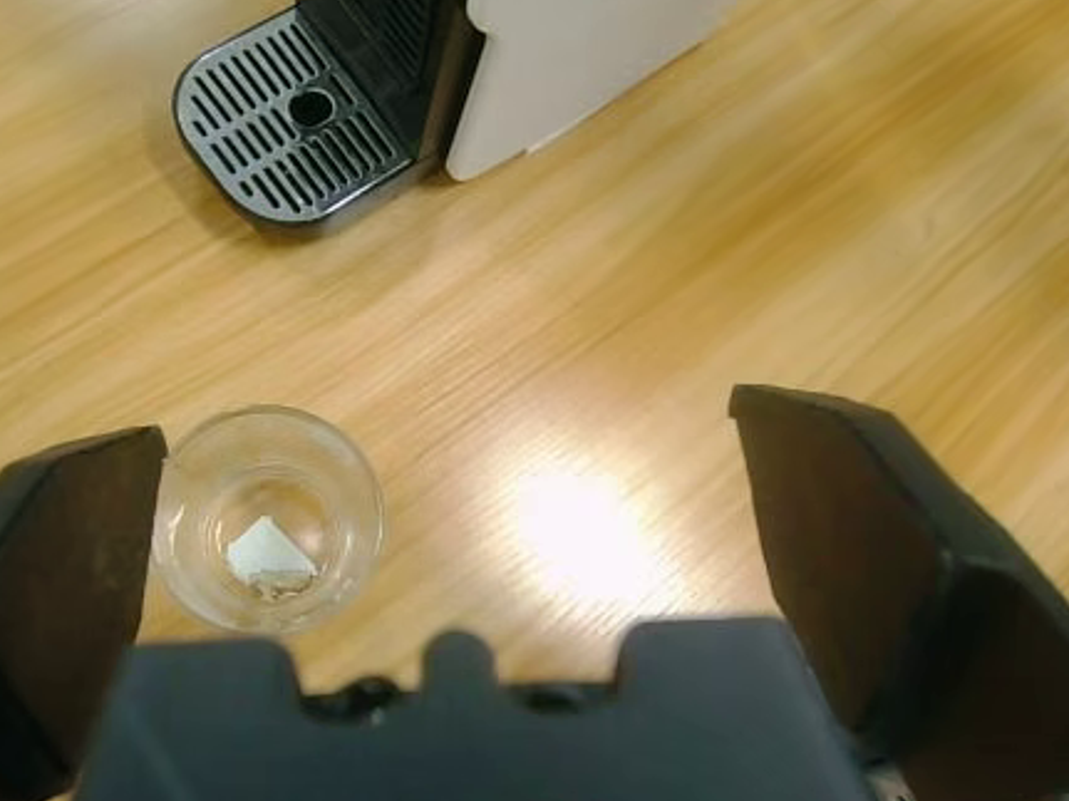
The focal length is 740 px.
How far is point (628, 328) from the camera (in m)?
0.348
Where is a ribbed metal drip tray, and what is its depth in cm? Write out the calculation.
Location: (279, 120)
Endpoints: (221, 45), (340, 207)
Size in the image = √((340 - 221)² + (207 - 45)²) = 201 px
True size ≈ 8.2 cm
Distance = focal length × true size / size in the image = 740 × 8.2 / 201 = 30.2 cm
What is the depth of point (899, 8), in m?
0.412
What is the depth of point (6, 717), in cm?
8.3
